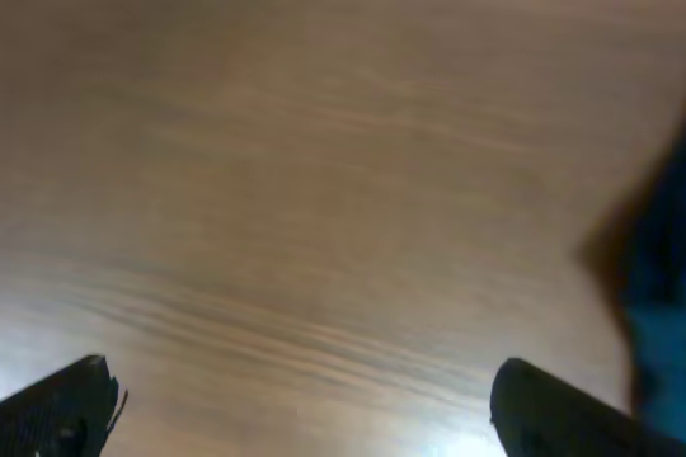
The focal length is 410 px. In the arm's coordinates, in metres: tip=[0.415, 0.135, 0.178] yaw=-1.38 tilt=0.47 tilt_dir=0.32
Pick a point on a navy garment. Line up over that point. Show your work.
Navy garment: pixel (668, 267)
Going straight down, the gripper lands at: (320, 287)
Offset right in the picture ≈ 0.201 m
Offset up in the picture ≈ 0.019 m
Picture right, in the arm's axes = (cos(yaw), sin(yaw)) = (cos(-1.38), sin(-1.38)) = (0.190, -0.982)
Picture up, in the arm's axes = (-sin(yaw), cos(yaw)) = (0.982, 0.190)
Move = offset right * picture right + offset up * picture up = 0.201 * (0.190, -0.982) + 0.019 * (0.982, 0.190) = (0.057, -0.194) m
Target = tip + move = (0.415, 0.135) + (0.057, -0.194) = (0.472, -0.059) m
Distance to move = sqrt(0.057^2 + (-0.194)^2) = 0.202 m
Already lined up (within 0.02 m)? 0.202 >= 0.02, so no
